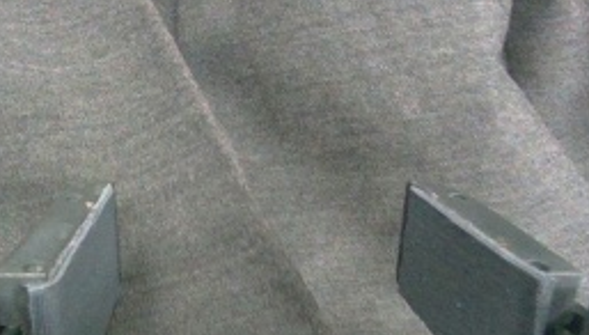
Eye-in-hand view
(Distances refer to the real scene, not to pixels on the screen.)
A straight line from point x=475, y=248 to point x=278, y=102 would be 8 cm long.
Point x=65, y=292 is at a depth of 7 cm.
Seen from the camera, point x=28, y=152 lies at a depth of 12 cm.
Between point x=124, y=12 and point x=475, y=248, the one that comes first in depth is point x=475, y=248.
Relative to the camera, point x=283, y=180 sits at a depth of 15 cm.
